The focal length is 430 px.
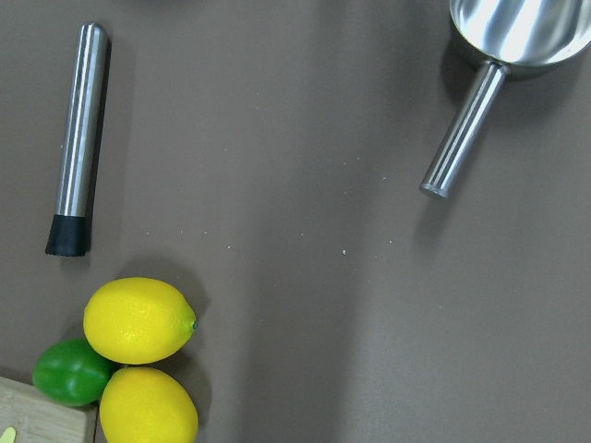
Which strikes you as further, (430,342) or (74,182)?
(74,182)

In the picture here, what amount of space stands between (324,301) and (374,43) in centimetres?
20.8

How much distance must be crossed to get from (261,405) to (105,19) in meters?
0.370

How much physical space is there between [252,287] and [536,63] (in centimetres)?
25.9

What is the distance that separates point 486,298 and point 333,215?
0.425 ft

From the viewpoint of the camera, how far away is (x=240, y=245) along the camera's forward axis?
35.9 centimetres

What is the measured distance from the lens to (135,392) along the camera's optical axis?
0.321m

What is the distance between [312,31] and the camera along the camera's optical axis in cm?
34.8

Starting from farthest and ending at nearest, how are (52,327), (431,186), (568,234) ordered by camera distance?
(52,327), (568,234), (431,186)

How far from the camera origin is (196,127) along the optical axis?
1.212ft

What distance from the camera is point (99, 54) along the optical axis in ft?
1.230

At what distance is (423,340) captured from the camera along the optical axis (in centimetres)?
32.6

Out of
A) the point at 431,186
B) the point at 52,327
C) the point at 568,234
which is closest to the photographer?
the point at 431,186

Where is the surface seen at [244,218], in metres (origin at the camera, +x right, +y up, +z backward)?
(-0.044, 0.002, -0.359)

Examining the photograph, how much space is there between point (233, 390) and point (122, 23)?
0.340m

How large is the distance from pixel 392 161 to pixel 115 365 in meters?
0.287

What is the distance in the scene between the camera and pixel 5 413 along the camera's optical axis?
39.1cm

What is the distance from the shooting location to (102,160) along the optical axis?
1.277ft

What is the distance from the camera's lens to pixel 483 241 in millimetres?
318

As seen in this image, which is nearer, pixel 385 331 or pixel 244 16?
pixel 385 331

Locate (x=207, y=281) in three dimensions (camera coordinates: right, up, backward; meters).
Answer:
(-0.076, -0.053, -0.365)

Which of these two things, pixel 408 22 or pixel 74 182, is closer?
pixel 408 22

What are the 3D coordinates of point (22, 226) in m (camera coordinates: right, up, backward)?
(-0.262, -0.006, -0.407)
